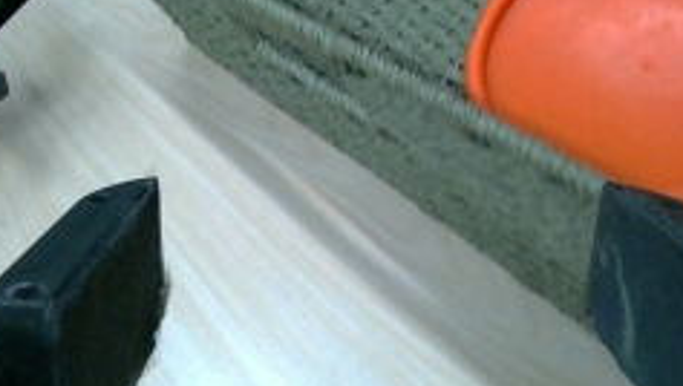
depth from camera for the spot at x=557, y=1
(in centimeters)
approx. 29.1cm
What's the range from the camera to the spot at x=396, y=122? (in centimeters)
approx. 21.2cm
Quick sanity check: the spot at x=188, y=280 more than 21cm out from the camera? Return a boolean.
true
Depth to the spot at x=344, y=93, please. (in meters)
approx. 0.250m
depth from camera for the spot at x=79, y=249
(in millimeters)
approx. 75mm
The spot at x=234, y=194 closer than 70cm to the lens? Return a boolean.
true
